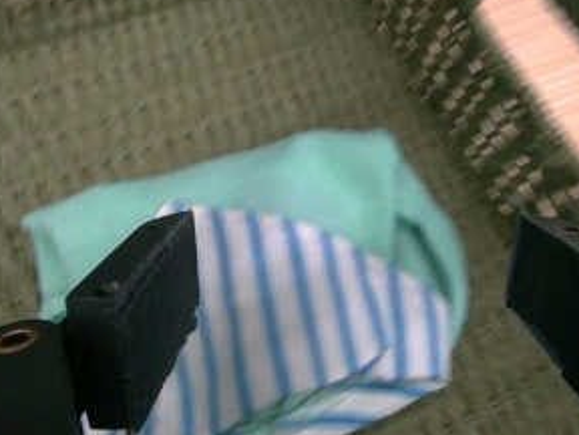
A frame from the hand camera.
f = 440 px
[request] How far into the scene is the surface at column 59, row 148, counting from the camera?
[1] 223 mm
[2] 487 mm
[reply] 1
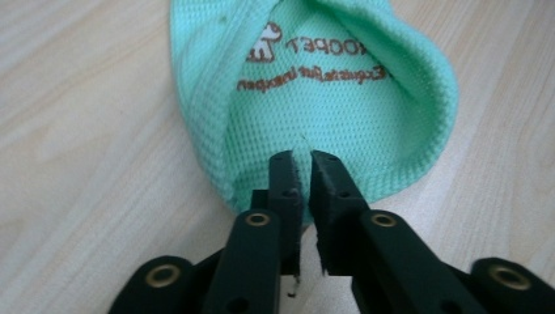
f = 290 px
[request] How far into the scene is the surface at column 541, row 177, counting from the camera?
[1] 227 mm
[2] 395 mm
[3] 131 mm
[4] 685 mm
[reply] 3
